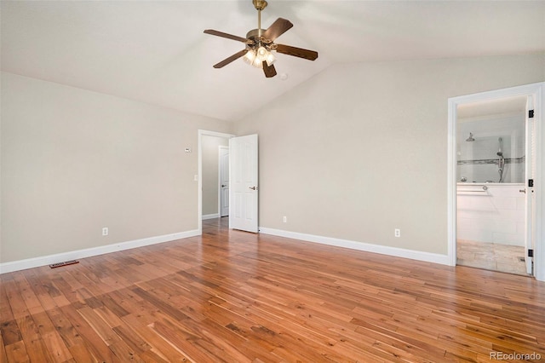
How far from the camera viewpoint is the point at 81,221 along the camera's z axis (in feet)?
12.5

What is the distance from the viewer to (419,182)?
365cm

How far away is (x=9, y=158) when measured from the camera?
3219mm

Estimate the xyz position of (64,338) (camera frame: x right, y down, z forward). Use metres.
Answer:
(-1.60, 1.21, 1.90)

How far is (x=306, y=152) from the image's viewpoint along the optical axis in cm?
486

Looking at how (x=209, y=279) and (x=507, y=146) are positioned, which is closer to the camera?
(x=209, y=279)

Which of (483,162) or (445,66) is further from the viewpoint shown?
(483,162)

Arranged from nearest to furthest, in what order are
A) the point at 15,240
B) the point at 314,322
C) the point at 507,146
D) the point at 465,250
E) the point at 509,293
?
the point at 314,322
the point at 509,293
the point at 15,240
the point at 465,250
the point at 507,146

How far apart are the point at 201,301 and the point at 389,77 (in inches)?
160

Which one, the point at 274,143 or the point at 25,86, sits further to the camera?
the point at 274,143

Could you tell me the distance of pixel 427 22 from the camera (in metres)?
2.56

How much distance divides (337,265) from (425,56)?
3.17 metres

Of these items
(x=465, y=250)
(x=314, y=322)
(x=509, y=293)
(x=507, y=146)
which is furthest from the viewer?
(x=507, y=146)

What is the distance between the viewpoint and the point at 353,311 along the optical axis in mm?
2250

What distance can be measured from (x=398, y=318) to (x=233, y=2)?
141 inches

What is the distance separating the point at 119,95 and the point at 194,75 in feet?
4.43

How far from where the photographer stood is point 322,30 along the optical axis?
3.18m

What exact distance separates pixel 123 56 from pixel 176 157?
210cm

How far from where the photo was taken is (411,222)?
3713 mm

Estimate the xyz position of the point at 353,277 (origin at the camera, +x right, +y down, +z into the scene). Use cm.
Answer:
(100, 118, 304)

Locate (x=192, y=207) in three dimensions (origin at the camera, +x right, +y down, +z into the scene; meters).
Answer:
(-1.73, 0.56, 5.29)

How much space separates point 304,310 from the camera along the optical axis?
2.28 meters

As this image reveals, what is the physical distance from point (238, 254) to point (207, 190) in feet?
12.9
